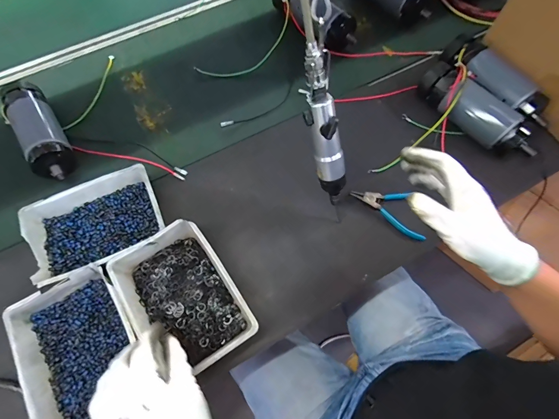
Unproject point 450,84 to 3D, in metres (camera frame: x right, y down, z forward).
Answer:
(0.323, -0.235, 0.571)

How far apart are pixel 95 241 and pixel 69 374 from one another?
0.648ft

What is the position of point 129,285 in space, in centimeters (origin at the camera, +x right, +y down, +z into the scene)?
(-23.0, 11.6, 46.7)

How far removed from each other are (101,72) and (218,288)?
586 millimetres

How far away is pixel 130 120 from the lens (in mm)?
640

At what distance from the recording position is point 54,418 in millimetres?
398

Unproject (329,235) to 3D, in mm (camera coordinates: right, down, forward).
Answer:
(85, 45, 519)

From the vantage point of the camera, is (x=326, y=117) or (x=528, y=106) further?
(x=528, y=106)

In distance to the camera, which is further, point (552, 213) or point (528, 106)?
point (552, 213)

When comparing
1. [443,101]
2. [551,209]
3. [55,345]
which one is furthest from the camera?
[551,209]

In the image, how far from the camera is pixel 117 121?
2.092 ft

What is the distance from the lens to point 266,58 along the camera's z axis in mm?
669

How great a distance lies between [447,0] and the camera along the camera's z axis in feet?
2.55

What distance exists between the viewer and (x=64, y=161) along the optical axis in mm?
564

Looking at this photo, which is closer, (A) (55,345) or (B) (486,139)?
(A) (55,345)

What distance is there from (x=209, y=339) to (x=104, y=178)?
0.32 m

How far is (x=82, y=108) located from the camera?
0.64m

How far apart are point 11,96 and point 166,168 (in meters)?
0.35

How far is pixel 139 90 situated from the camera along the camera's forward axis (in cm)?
68.1

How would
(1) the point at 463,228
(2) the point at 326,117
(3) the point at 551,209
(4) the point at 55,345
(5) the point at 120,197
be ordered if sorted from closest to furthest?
(1) the point at 463,228 < (2) the point at 326,117 < (4) the point at 55,345 < (5) the point at 120,197 < (3) the point at 551,209

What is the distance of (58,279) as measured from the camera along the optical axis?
45.0 cm

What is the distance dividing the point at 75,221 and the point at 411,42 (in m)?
0.87

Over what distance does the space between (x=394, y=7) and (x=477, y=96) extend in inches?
14.00
